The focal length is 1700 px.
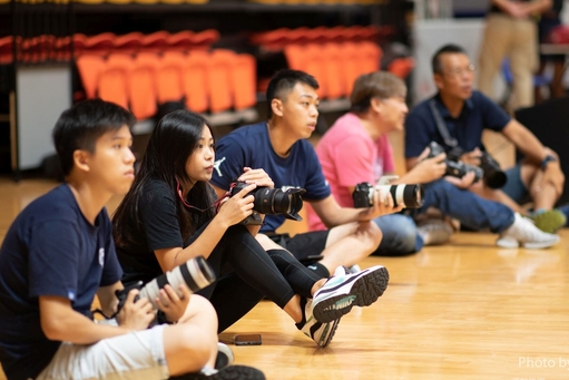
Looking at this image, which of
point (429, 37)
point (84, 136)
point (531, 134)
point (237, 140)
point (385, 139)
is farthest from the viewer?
point (429, 37)

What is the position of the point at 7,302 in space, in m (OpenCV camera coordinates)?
(-0.63, 0.26, 3.87)

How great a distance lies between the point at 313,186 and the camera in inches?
241

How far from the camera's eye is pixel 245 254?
484 cm

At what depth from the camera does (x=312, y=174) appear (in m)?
6.10

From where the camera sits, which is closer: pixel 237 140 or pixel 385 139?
pixel 237 140

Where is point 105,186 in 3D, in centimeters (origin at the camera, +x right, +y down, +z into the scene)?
(-41, -1, 389)

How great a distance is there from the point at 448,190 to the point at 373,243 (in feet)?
5.80

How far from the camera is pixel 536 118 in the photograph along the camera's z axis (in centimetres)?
920

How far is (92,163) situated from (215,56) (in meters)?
9.71

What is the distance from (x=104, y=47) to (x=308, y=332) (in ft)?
25.3

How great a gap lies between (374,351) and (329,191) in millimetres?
1329

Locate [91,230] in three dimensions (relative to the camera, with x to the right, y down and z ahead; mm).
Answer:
(-448, 93, 3946)

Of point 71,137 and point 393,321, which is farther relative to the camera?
point 393,321

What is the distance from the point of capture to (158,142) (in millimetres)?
4730

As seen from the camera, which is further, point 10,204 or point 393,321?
point 10,204

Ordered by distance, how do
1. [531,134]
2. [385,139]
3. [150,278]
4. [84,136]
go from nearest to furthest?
1. [84,136]
2. [150,278]
3. [385,139]
4. [531,134]

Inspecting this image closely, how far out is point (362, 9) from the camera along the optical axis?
18.7 metres

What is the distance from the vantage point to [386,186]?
5811 millimetres

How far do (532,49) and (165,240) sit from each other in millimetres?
11193

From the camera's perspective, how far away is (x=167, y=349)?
154 inches

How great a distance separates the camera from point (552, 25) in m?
16.1

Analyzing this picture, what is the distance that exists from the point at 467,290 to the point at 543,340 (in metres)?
1.27
